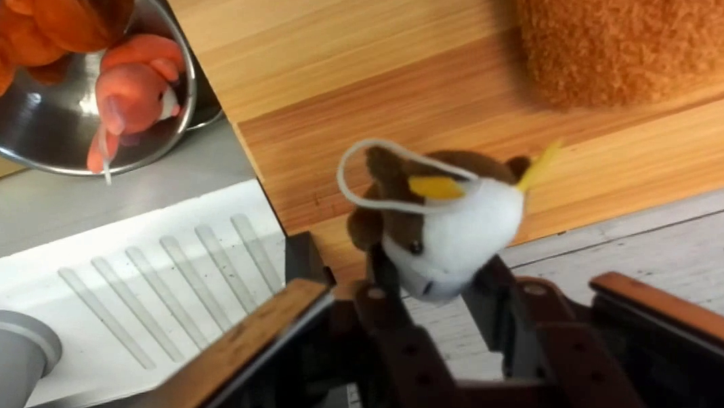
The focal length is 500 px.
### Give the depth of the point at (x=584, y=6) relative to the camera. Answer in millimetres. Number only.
169

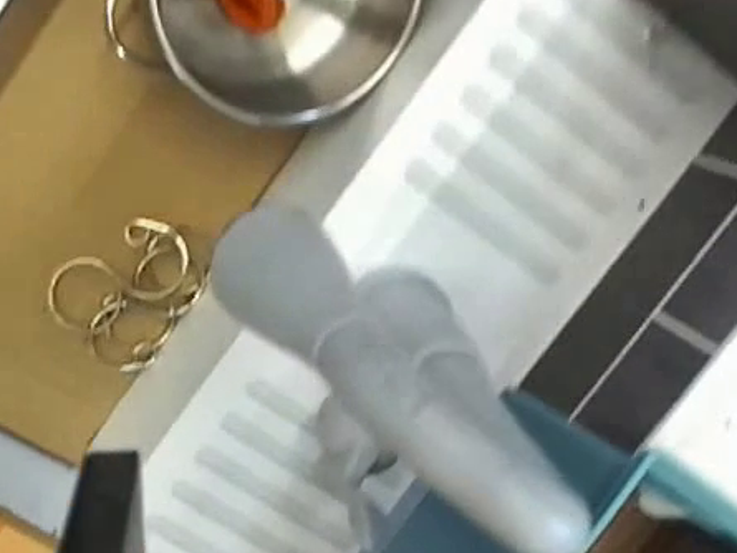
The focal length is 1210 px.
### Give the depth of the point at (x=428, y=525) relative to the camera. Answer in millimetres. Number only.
447

